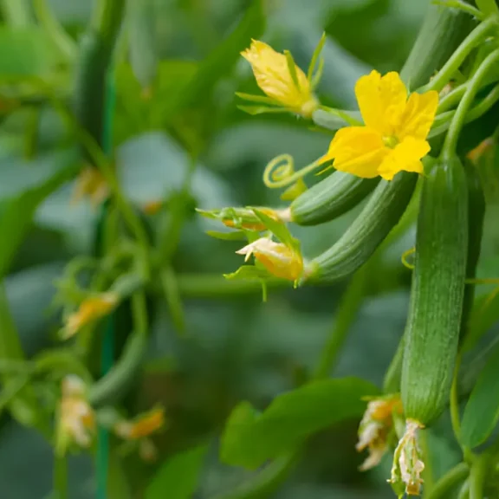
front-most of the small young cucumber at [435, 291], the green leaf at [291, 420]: The small young cucumber
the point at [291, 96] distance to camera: 439 millimetres
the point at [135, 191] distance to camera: 734 millimetres
